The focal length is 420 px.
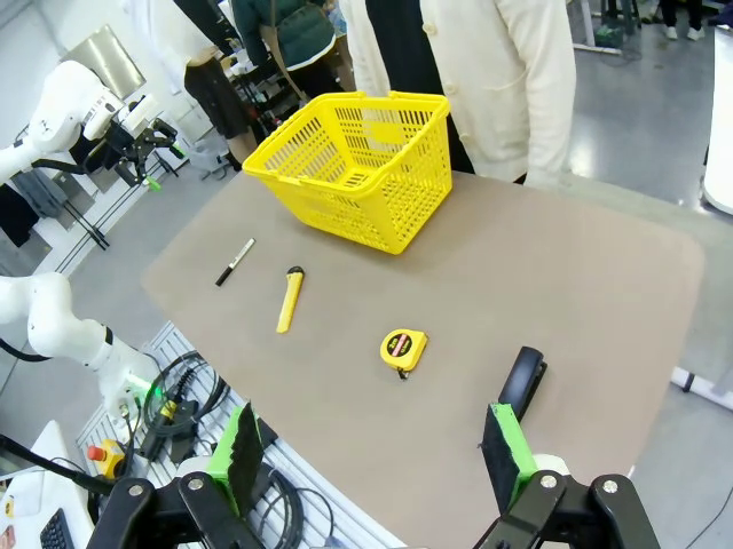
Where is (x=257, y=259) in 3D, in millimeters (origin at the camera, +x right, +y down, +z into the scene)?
(-246, -70, 991)

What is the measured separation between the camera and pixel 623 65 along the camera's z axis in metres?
2.094

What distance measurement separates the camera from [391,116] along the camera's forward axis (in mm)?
741

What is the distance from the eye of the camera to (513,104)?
647 mm

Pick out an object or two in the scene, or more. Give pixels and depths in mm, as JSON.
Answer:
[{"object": "knife", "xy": [290, 300], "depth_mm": 790}, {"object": "tape measure", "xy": [403, 345], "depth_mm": 583}, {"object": "basket", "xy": [354, 166], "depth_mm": 914}, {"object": "marker", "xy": [235, 260], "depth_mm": 1015}, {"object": "stapler", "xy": [525, 382], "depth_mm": 449}, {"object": "person", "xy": [493, 81], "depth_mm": 621}]

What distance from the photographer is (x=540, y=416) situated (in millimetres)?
470

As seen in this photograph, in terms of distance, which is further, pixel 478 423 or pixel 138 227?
pixel 138 227

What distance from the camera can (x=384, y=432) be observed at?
0.569m

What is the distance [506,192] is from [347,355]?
403 mm

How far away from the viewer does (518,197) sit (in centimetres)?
69.0

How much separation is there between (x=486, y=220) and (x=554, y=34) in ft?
1.107

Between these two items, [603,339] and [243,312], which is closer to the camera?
[603,339]

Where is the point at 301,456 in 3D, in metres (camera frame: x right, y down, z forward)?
(-0.088, 0.260, 0.604)

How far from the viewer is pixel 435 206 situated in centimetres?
73.7

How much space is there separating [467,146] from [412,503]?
623 millimetres

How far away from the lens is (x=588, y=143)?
189.2 centimetres

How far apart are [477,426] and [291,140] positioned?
2.145 feet

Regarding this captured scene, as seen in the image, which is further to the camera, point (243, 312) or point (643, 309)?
point (243, 312)
